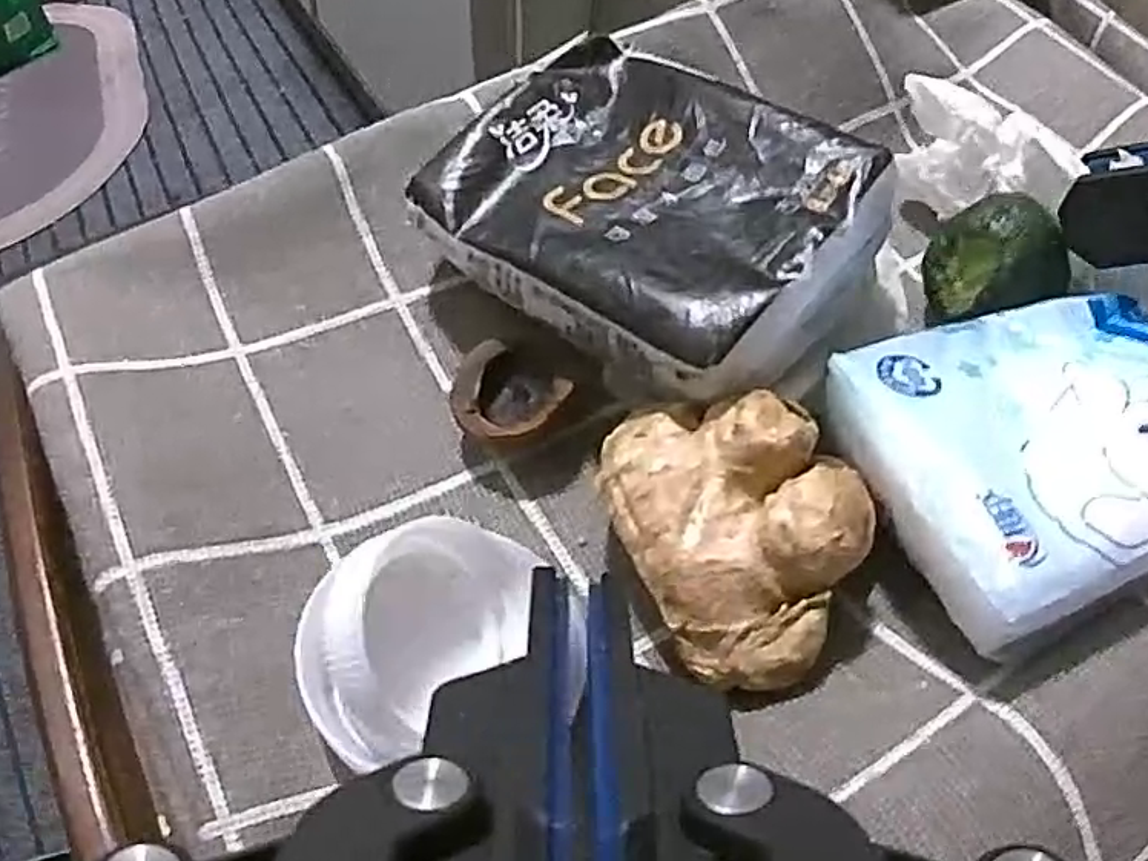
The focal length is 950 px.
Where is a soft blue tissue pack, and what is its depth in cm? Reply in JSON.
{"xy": [1062, 462], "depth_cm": 12.3}
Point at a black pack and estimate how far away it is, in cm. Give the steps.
Location: (646, 209)
Edge pixels: (445, 145), (857, 314)
Apparent size = √((857 - 445)² + (314 - 145)²) = 445 px
Physical size ≈ 8.0 cm
Distance from the camera = focal length · physical size / apparent size = 950 · 8.0 / 445 = 17.1 cm
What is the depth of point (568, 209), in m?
0.16
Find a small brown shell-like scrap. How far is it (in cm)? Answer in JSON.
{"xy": [510, 396], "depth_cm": 16.1}
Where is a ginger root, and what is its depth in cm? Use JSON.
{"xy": [738, 525], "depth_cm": 12.9}
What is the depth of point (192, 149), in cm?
94.0
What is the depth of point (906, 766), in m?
0.11
